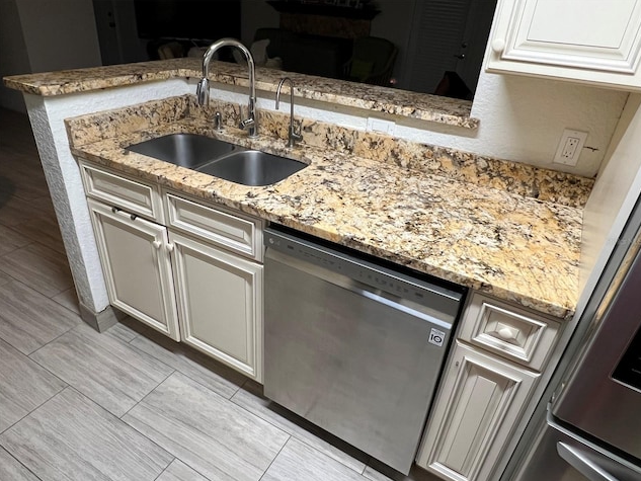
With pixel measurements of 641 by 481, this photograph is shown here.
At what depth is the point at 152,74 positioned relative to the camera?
170cm

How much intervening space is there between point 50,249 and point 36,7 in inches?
133

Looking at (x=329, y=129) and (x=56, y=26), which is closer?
(x=329, y=129)

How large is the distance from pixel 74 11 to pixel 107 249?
14.2ft

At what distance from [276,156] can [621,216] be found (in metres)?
1.19

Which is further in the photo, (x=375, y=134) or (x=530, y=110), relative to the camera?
(x=375, y=134)

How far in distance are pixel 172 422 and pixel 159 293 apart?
51cm

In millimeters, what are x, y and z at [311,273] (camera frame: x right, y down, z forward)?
(-26, 97, 1173)

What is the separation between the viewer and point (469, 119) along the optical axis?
1.37 m

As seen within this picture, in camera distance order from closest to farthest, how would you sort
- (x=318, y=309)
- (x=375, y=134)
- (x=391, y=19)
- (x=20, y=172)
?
(x=318, y=309) < (x=375, y=134) < (x=20, y=172) < (x=391, y=19)

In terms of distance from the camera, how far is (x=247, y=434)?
1.55 metres

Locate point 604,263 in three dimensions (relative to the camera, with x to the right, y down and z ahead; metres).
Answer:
(0.56, 0.05, 0.80)

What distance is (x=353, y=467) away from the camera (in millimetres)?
1468

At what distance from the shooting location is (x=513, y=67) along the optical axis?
1.05 meters

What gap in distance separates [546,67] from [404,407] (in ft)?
3.26

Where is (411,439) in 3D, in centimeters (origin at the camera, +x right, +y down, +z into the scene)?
(28, 61, 123)

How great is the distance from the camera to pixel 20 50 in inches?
174

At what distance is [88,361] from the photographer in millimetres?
1797

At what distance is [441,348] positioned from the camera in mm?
1057

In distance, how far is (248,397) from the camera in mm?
1691

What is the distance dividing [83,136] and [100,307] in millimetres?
818

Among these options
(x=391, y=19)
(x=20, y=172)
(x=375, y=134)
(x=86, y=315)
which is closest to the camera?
(x=375, y=134)
